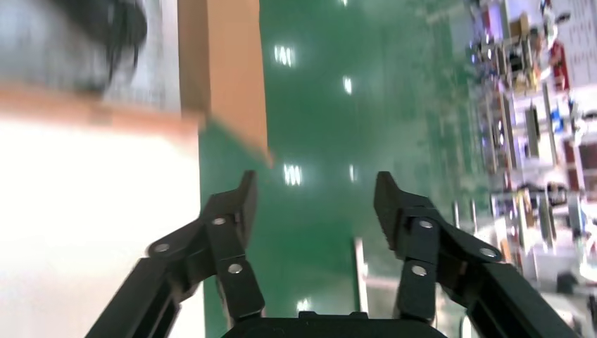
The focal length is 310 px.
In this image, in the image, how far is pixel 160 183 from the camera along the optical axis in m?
0.316

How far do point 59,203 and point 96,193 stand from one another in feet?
0.091

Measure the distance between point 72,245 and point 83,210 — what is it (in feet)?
0.100

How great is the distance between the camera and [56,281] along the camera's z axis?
0.829ft

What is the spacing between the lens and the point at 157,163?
31.7 centimetres

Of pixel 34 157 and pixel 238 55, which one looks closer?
pixel 34 157

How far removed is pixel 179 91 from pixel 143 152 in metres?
0.076

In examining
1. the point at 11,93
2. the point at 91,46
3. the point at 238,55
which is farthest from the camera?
the point at 238,55

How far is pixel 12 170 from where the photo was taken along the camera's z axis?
0.240 metres

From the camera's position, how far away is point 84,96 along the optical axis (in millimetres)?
274

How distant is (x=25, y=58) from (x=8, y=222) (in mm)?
133

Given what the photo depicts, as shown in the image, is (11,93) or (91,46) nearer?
(11,93)

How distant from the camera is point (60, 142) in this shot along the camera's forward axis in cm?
26.3

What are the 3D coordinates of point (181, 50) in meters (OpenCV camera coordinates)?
(-0.131, -0.135, 0.338)

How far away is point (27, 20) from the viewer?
0.826 feet

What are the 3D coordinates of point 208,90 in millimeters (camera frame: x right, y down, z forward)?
(-108, -96, 360)

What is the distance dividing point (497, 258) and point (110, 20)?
35.7 cm

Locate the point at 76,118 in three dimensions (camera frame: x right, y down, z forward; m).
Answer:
(-0.191, -0.046, 0.259)

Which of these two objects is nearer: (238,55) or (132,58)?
(132,58)

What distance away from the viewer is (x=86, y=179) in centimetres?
27.3

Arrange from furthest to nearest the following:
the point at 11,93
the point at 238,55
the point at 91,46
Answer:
the point at 238,55
the point at 91,46
the point at 11,93

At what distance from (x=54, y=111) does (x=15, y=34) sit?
69mm

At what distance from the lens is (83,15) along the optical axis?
27.6cm
